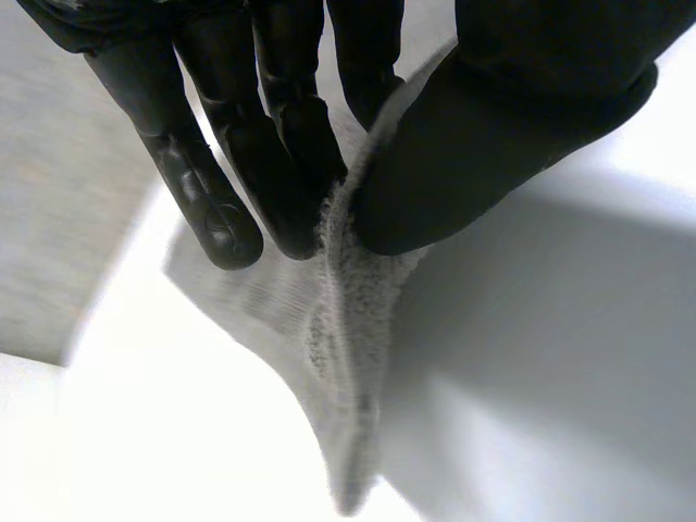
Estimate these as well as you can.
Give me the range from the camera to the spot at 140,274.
20.4 inches.
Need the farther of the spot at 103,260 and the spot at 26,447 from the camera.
The farther one is the spot at 103,260.
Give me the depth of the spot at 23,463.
Estimated at 17.5 inches.
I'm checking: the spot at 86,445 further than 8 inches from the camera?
yep
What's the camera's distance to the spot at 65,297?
I'd estimate 25.5 inches.
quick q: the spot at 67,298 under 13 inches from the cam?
nope
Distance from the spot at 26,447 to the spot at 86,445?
approx 3.9 inches
